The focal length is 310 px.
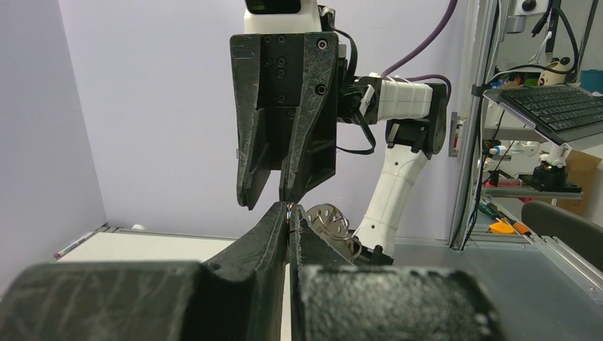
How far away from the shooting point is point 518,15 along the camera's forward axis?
619 mm

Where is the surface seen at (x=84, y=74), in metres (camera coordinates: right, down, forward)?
(-0.587, -0.271, 0.829)

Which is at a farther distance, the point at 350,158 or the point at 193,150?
the point at 193,150

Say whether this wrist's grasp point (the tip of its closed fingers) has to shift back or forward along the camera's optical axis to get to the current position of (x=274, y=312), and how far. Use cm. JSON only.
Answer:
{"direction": "back", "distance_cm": 5.8}

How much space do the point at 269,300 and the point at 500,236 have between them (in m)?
0.97

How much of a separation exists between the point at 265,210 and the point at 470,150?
1.812 feet

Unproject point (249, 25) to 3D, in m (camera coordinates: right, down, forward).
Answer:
(-0.037, -0.108, 0.222)

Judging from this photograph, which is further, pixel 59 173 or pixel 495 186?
pixel 495 186

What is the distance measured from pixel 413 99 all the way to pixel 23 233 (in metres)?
0.90

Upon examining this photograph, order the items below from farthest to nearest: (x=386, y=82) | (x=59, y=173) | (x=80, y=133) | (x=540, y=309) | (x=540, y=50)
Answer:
(x=80, y=133)
(x=59, y=173)
(x=540, y=309)
(x=540, y=50)
(x=386, y=82)

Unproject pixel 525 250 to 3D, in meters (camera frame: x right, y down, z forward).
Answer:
(0.583, 0.197, 0.786)

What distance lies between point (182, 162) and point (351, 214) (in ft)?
1.64

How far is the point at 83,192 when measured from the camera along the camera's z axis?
88.1cm

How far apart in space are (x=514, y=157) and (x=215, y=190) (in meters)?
1.18

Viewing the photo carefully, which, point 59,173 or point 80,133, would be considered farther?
point 80,133

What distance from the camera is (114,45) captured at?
2.598ft

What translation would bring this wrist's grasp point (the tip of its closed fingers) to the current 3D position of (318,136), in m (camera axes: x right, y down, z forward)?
(0.019, -0.045, 0.077)

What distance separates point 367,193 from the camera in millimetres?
829

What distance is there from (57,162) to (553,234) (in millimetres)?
1442

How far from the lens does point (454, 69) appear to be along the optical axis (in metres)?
0.72

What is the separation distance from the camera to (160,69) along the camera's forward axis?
796mm

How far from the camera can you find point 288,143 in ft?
0.77

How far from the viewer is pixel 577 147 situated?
0.53m

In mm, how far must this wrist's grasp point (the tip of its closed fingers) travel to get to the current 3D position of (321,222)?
372

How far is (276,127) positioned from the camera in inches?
9.09

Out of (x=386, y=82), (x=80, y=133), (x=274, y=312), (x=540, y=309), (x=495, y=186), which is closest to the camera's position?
(x=274, y=312)

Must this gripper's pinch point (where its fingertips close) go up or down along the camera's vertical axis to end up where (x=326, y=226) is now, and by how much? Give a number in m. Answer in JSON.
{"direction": "down", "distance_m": 0.070}
